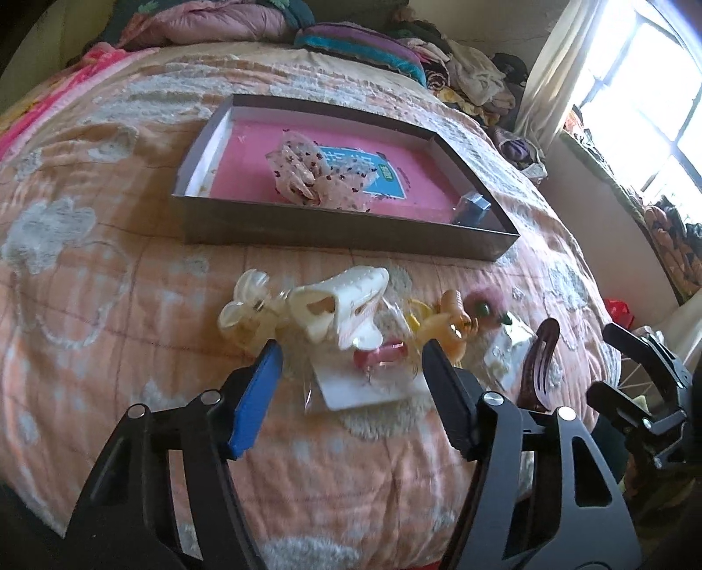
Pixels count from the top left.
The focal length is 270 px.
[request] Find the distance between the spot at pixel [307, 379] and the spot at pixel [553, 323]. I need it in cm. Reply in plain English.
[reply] A string stretched from the spot at pixel [307, 379] to the spot at pixel [553, 323] would measure 24.3 cm.
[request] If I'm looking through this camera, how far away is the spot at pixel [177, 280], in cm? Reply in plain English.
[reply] Seen from the camera, the spot at pixel [177, 280] lies at a depth of 14.3 cm.
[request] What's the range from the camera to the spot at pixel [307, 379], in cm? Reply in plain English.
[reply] The distance from the camera to the spot at pixel [307, 379] is 14.0 cm.
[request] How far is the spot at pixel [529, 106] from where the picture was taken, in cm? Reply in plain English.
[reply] From the viewpoint of this photo, the spot at pixel [529, 106] is 122.7 cm away.
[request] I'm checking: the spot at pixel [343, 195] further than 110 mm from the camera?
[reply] yes
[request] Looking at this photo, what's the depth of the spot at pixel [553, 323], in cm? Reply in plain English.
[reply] The z-distance from the camera to the spot at pixel [553, 323] is 21.6 cm.
